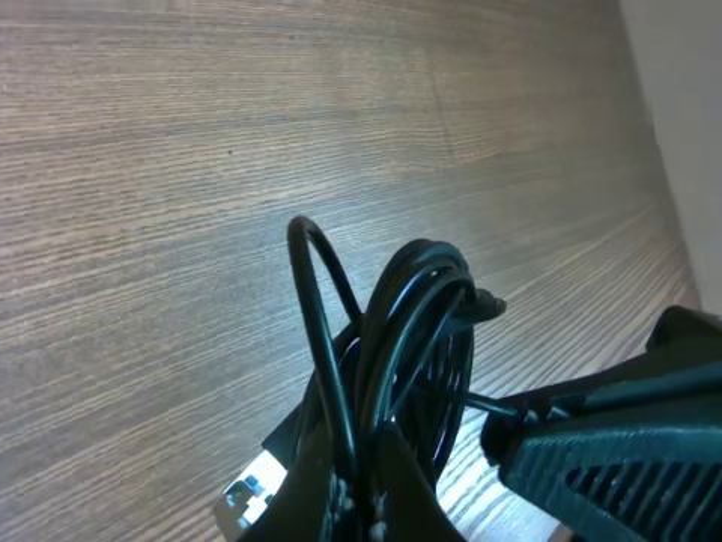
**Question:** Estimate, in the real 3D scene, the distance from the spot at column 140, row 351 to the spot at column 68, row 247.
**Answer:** Just about 6 centimetres.

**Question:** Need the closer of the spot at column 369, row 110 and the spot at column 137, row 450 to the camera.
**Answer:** Pretty sure it's the spot at column 137, row 450.

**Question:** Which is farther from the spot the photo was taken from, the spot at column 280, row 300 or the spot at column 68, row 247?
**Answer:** The farther one is the spot at column 280, row 300.

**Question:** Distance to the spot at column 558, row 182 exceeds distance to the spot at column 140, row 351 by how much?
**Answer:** The spot at column 558, row 182 is 27 centimetres farther back.

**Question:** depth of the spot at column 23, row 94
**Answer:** 22 centimetres, roughly.

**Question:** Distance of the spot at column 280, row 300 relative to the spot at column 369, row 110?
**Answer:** About 16 centimetres, straight-line.

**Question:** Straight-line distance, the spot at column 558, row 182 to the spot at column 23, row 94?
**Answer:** Estimated: 46 centimetres.

